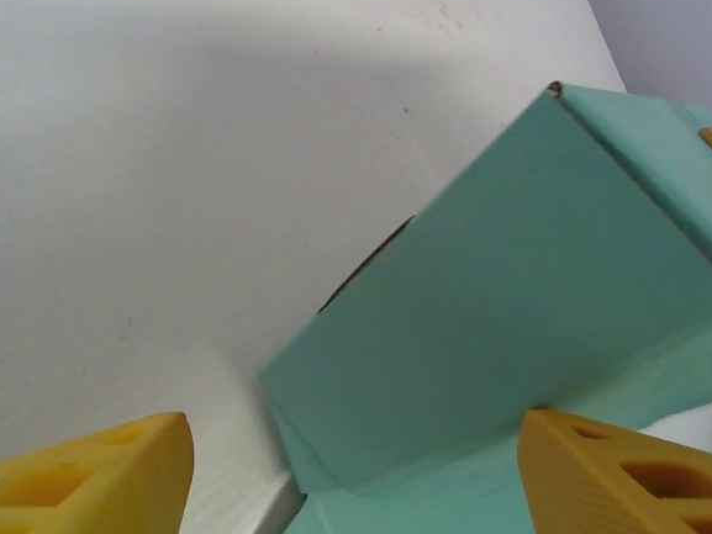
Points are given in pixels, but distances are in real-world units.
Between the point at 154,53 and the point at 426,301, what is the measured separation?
0.117 m

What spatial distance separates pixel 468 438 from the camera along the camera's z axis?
0.103 metres

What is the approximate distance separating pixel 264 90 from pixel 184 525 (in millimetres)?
141

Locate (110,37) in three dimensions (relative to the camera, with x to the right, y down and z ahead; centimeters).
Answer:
(-7.2, -6.7, 13.8)

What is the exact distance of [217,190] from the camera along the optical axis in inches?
5.95

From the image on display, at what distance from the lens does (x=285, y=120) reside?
178 millimetres

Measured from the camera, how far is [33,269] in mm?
111

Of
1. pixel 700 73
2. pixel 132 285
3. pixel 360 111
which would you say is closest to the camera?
pixel 132 285

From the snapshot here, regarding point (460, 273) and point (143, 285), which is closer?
point (460, 273)

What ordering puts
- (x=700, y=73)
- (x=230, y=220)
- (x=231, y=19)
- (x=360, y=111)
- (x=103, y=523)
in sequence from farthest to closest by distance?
(x=700, y=73) → (x=360, y=111) → (x=231, y=19) → (x=230, y=220) → (x=103, y=523)

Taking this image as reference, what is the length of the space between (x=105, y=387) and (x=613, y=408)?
116 millimetres

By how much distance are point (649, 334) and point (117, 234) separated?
0.122 m

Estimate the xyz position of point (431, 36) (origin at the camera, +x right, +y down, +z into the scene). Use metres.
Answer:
(0.043, -0.131, 0.271)

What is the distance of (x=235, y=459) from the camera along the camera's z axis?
0.134m

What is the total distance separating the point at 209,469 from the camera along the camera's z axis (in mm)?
128

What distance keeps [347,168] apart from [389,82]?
64 millimetres

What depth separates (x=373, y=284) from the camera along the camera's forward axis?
0.343 ft

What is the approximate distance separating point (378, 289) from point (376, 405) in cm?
2.9

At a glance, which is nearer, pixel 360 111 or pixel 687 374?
pixel 687 374

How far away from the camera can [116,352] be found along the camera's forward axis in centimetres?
12.0

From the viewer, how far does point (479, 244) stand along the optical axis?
0.089m

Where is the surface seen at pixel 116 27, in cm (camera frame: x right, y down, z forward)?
(-7.1, -7.1, 14.0)

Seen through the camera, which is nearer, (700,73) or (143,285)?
(143,285)
